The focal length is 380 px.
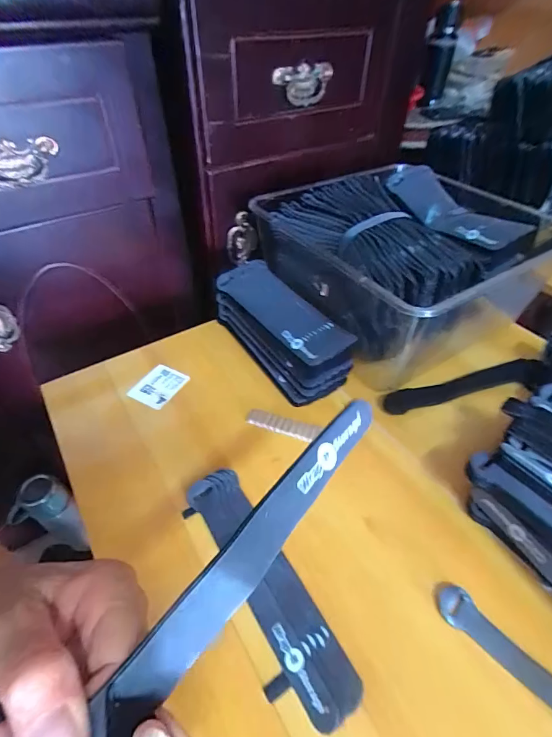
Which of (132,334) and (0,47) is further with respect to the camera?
(132,334)

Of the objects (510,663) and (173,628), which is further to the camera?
(510,663)

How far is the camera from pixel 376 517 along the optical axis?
1.127ft

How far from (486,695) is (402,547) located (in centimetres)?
10.4

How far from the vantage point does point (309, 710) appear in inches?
9.83

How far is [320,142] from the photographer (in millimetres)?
603

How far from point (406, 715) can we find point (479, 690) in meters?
0.05

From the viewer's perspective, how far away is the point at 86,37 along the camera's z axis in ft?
1.20

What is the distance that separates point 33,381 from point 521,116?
886 millimetres

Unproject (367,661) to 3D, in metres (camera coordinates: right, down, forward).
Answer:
(0.067, 0.214, 0.274)

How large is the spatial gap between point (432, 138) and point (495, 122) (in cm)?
10.5

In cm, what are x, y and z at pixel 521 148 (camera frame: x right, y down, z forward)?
(42.5, -38.1, 65.1)

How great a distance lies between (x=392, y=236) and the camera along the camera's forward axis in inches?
16.41

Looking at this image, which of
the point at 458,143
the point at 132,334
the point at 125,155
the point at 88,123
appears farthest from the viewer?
the point at 458,143

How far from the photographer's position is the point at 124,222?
0.51 m

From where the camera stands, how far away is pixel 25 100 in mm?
371

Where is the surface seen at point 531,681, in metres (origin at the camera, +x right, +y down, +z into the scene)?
(0.178, 0.218, 0.262)

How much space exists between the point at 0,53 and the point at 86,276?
0.24 metres

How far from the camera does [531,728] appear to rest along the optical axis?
24.3 centimetres

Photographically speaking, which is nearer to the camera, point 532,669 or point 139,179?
point 532,669

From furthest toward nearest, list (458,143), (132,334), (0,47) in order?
(458,143)
(132,334)
(0,47)

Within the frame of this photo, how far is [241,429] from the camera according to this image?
1.350 feet

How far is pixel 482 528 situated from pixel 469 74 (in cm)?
158.5
